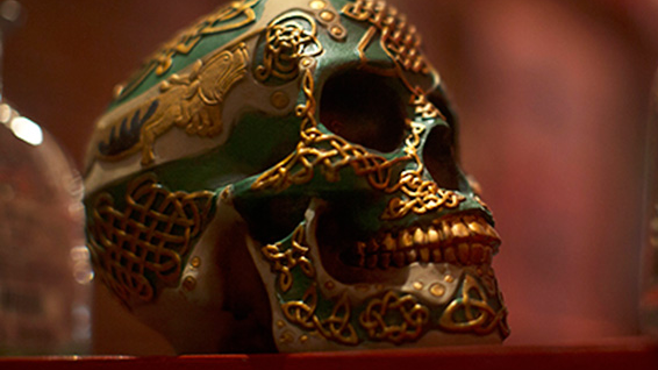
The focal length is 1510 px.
**depth from camera for the decorated skull located at (291, 184)
Give it in millimeters. Leave out the unit.**
512

